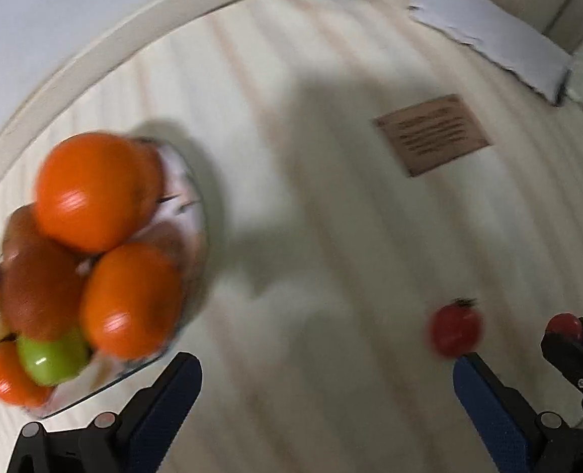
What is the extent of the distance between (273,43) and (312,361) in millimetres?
242

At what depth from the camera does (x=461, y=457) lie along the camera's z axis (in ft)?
0.46

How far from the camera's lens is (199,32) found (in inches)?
9.49

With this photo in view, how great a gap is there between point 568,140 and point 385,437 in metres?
0.27

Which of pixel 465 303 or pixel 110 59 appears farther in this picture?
pixel 110 59

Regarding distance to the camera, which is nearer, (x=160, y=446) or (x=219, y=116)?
(x=160, y=446)

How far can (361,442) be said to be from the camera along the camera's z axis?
0.502 ft

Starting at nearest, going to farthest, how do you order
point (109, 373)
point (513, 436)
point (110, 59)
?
point (513, 436)
point (109, 373)
point (110, 59)

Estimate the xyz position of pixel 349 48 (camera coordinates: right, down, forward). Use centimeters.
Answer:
(4.2, -15.3, 21.2)

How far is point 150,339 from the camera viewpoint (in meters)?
0.14

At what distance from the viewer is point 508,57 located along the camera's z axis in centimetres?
18.0

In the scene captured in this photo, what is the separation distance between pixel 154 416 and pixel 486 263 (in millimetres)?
190

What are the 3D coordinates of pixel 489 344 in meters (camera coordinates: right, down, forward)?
(0.122, 0.065, 0.154)

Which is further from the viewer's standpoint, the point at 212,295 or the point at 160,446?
the point at 212,295

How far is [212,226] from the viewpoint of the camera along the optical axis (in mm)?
195

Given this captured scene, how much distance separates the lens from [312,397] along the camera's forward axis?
164 millimetres

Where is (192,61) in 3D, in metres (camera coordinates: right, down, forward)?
(-0.091, -0.155, 0.232)

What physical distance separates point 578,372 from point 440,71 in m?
0.23

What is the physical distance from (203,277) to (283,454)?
12.3 centimetres

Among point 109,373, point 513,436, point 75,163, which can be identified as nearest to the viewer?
point 513,436

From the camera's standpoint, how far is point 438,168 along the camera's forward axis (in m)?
0.18

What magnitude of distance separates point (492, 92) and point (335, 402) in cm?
25.5

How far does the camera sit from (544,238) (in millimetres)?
161
